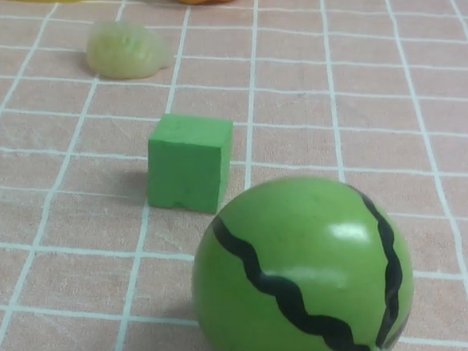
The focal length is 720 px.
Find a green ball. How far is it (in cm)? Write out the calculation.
Pixel: (302, 282)
Endpoints: (195, 256), (410, 310)
Size in the image = √((410 - 195)² + (310 - 256)²) = 222 px
Actual size ≈ 7.6 cm
Depth = focal length · actual size / size in the image = 720 · 7.6 / 222 = 24.6 cm
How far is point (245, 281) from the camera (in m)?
0.233
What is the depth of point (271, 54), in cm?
48.3
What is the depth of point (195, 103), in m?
0.437
